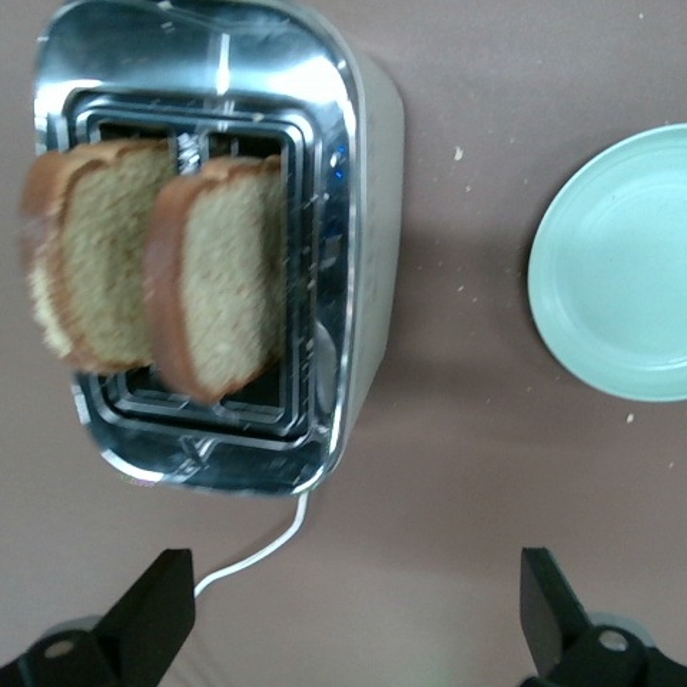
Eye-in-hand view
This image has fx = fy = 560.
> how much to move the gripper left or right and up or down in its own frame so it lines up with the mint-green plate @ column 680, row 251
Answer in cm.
21.9 centimeters right; 11.3 centimeters up
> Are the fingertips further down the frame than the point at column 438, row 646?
no
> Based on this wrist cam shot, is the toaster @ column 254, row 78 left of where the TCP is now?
yes
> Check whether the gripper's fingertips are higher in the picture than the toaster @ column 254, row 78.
no
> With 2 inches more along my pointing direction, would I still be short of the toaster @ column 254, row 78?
yes
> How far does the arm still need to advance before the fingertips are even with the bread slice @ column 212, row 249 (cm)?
around 8.0 centimeters
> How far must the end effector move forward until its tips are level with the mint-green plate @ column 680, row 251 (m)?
around 0.251 meters
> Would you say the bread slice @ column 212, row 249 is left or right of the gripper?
left
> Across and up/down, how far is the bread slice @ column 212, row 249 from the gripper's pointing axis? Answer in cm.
6.7 centimeters left; 9.8 centimeters up
